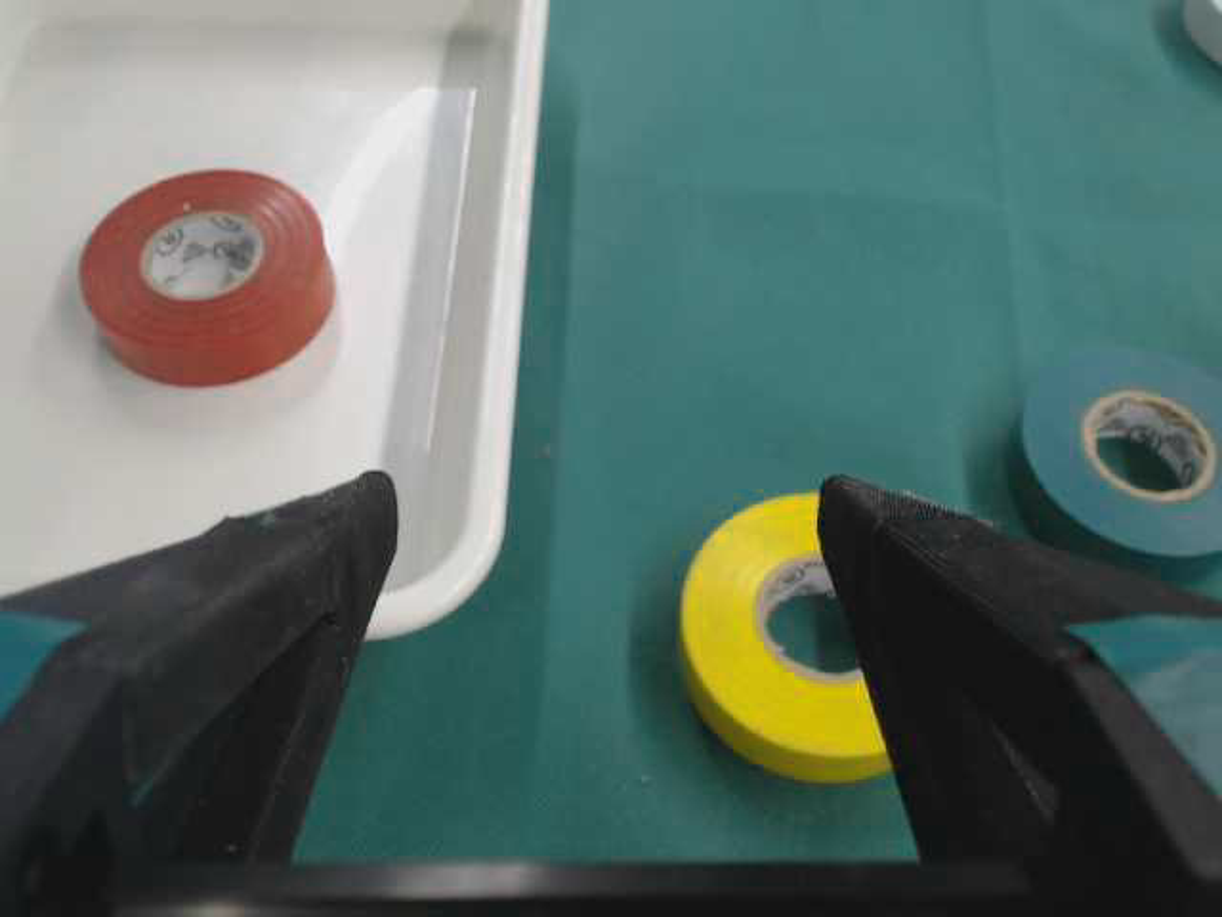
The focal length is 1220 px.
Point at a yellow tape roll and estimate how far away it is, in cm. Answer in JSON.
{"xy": [799, 721], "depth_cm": 29.6}
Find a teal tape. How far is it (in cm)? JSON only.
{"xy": [1169, 409], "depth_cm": 35.0}
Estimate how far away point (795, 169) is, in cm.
42.9
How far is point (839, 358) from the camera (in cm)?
38.3
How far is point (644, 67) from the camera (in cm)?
45.7
